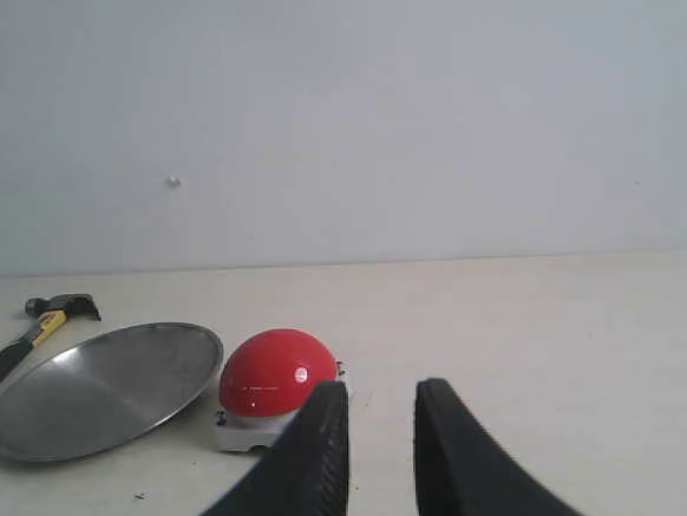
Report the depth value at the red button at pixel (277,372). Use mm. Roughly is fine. 416 mm.
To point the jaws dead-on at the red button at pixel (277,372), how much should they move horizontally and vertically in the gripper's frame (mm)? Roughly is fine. 69 mm to the left and 145 mm down.
